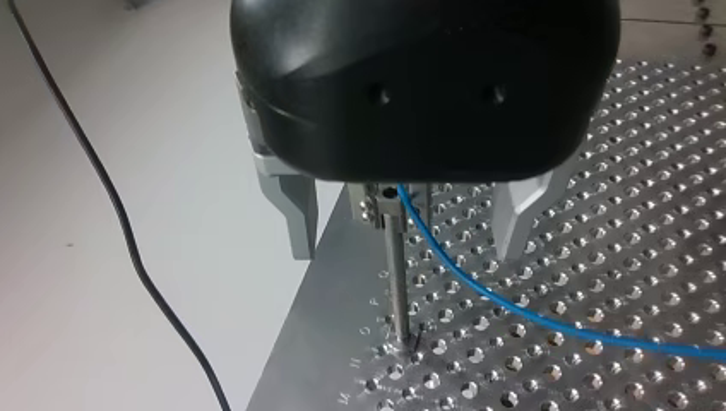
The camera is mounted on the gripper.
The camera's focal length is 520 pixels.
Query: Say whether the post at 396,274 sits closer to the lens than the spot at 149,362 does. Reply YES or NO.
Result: YES
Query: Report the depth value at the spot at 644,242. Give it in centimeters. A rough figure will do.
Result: 32 cm
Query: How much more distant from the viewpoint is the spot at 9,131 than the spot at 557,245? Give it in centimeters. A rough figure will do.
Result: 123 cm
